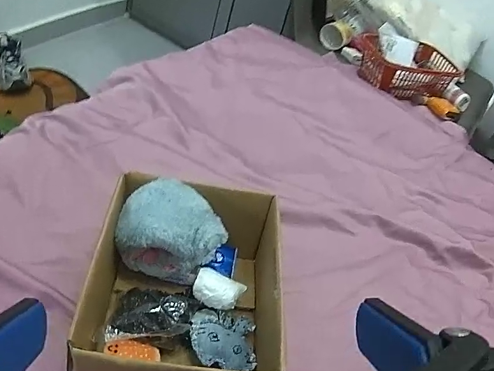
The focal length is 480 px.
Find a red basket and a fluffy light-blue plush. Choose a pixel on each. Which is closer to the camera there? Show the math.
Red basket: pixel (436, 73), depth ≈ 79.2 cm
Fluffy light-blue plush: pixel (170, 231), depth ≈ 39.2 cm
Comparison: 39.2 < 79.2
Closer: fluffy light-blue plush
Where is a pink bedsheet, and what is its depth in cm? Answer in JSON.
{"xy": [393, 211], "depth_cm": 57.7}
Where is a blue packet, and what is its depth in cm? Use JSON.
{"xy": [224, 263], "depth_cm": 44.8}
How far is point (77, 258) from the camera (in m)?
0.457
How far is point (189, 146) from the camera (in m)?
0.599
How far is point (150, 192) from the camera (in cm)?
41.1
